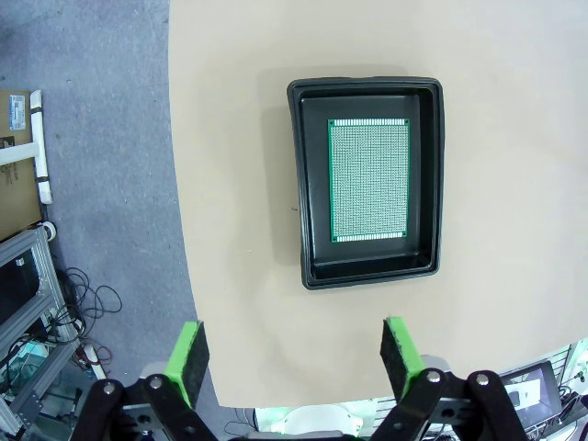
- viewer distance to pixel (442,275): 0.350 m
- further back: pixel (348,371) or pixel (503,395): pixel (348,371)
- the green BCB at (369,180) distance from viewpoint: 0.312 m
